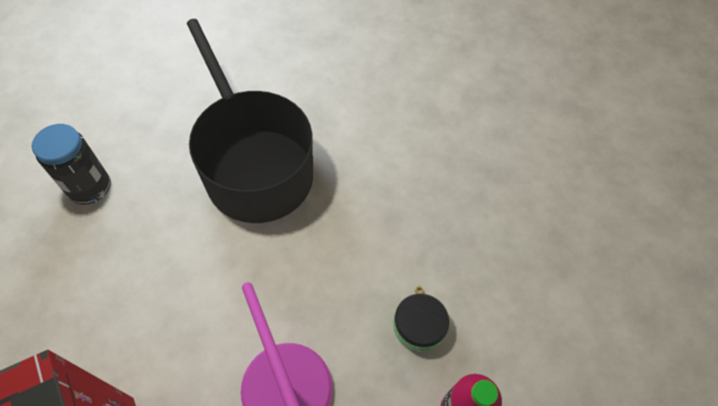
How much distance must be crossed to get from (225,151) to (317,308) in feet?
1.127

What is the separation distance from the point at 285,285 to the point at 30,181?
1.631 feet

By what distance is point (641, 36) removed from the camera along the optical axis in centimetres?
122.4

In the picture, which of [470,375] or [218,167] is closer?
[470,375]

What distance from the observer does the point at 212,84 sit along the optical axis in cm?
112.0

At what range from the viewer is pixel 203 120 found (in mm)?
954

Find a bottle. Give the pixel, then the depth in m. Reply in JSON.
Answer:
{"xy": [473, 392], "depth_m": 0.706}

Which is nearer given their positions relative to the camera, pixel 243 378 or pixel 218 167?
pixel 243 378

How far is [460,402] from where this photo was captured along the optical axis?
735mm

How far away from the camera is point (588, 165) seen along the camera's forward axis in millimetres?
1059

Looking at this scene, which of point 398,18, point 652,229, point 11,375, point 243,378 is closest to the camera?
point 11,375

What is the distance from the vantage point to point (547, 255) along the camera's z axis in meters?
0.968

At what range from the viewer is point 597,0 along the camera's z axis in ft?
4.177

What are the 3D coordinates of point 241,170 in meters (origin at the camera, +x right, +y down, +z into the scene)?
(-0.211, -0.059, 1.022)

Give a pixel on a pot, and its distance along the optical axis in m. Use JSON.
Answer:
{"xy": [251, 148], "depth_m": 1.046}

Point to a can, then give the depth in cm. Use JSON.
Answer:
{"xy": [421, 322], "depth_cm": 86.8}

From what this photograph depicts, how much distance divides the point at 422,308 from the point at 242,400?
300 millimetres

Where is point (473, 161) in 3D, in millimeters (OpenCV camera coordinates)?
(213, -78, 1055)

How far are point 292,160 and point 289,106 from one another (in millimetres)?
109

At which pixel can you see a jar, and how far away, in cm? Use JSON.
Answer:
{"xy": [71, 163], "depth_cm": 87.9}

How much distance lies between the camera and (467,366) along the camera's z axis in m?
0.873
